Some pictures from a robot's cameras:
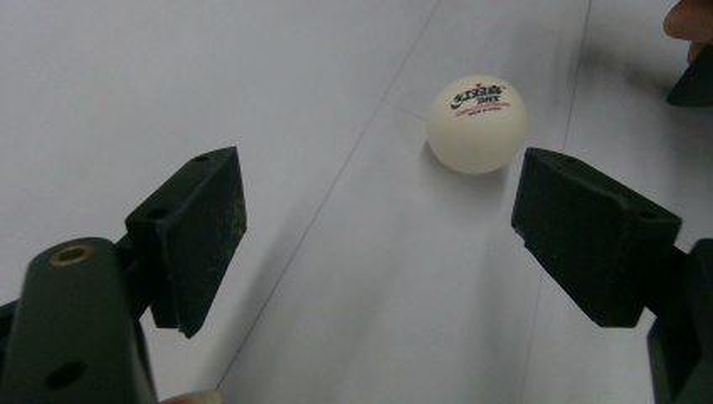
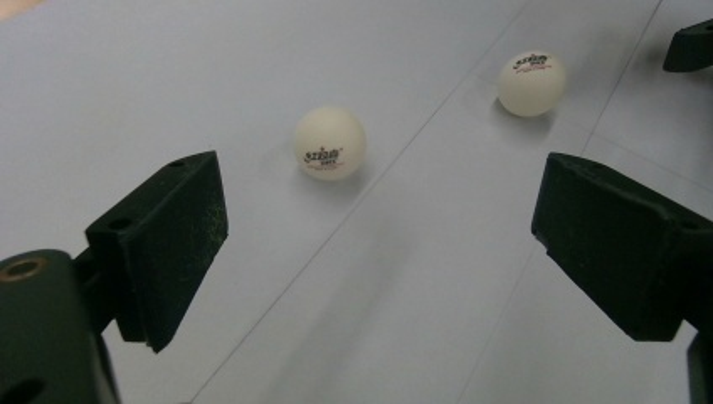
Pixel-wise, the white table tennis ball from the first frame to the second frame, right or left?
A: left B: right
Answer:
A
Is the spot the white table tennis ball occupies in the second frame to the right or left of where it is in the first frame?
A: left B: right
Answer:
A
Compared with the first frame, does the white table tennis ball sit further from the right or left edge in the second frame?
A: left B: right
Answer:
B
